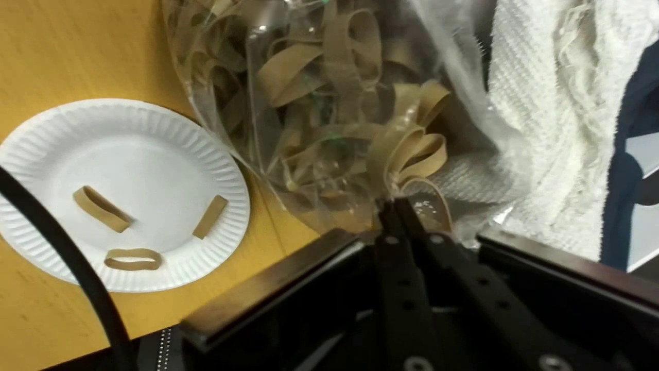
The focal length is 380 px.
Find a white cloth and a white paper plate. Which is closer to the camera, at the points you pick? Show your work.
White cloth: pixel (568, 43), depth ≈ 25.8 cm
White paper plate: pixel (117, 146), depth ≈ 34.0 cm
Comparison: 25.8 < 34.0
Closer to the camera: white cloth
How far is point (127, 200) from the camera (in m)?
0.372
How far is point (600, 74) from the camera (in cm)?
25.5
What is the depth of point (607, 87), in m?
0.257
